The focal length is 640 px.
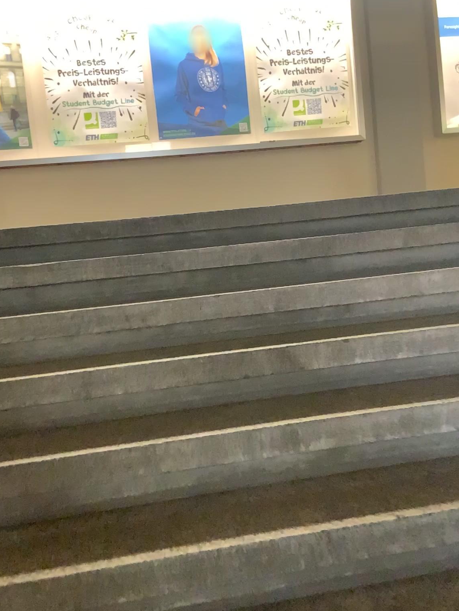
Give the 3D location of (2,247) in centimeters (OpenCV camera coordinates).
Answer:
(-92, -23, 262)

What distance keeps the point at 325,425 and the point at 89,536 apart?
0.66 m

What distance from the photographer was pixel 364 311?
2.26 meters

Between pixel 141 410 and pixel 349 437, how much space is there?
0.61 metres

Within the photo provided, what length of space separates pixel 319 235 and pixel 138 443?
1.36 metres

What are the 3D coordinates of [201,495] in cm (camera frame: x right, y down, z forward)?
(-7, 49, 165)

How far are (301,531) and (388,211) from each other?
174cm

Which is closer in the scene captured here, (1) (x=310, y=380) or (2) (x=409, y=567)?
(2) (x=409, y=567)

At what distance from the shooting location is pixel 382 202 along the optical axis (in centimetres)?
283

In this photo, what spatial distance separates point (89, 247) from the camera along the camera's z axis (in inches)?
104

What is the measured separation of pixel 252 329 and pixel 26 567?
1.11 metres

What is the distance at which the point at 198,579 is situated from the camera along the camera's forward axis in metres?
1.38

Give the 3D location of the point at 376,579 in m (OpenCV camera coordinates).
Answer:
(0.33, 0.62, 1.45)

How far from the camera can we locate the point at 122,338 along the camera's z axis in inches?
84.3

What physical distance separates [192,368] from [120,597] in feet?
2.39

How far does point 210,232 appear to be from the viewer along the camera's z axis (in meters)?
2.73

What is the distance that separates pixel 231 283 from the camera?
2.41 m

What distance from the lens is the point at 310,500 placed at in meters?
1.55

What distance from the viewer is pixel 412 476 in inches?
64.6
